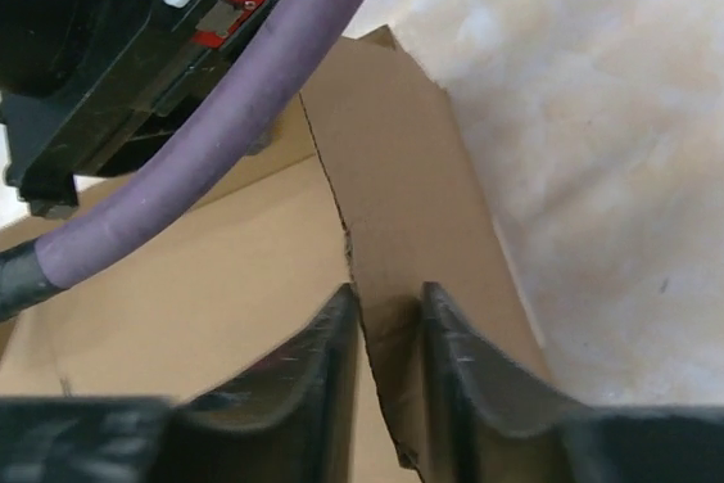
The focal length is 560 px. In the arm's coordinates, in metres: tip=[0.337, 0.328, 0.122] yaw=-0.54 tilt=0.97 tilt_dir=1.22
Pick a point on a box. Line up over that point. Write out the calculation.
Box: at (354, 207)
Spot straight below the gripper: (391, 297)
Error right in the picture ≈ -0.004 m
Error up in the picture ≈ 0.023 m
Picture right, in the arm's axes = (cos(yaw), sin(yaw)) = (cos(-0.54), sin(-0.54)) = (0.858, -0.514)
Picture up, in the arm's axes = (-sin(yaw), cos(yaw)) = (0.514, 0.858)
Move = error right * picture right + error up * picture up = -0.004 * (0.858, -0.514) + 0.023 * (0.514, 0.858) = (0.008, 0.022) m
Target = tip + move = (0.337, 0.328) + (0.008, 0.022) = (0.345, 0.350) m
Distance to move = sqrt(0.008^2 + 0.022^2) = 0.023 m
Lined up before the move (within 0.02 m)? 0.023 >= 0.02, so no
